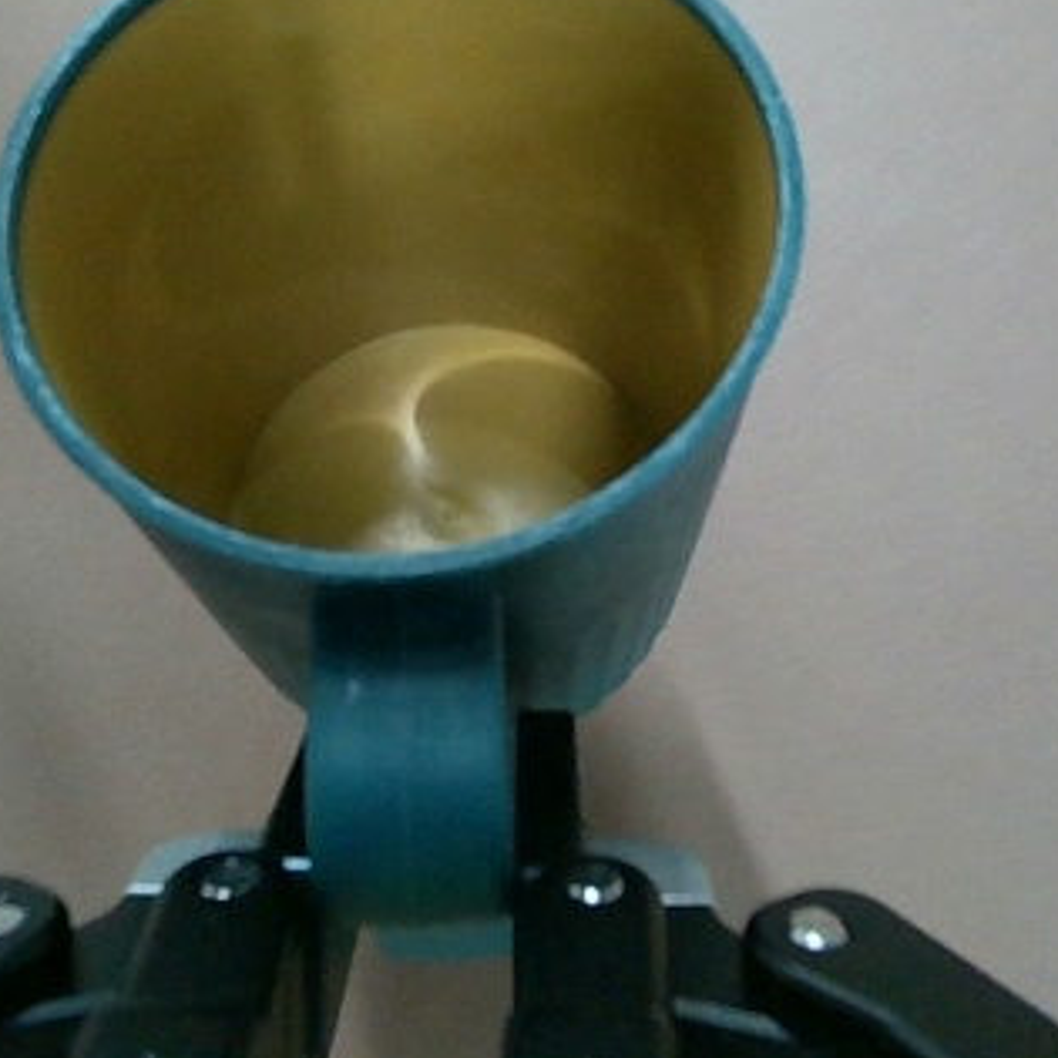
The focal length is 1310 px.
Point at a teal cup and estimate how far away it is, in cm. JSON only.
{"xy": [398, 219], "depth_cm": 18.1}
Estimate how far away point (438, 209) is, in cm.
17.9
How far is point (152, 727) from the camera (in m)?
0.281
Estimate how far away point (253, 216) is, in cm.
17.1
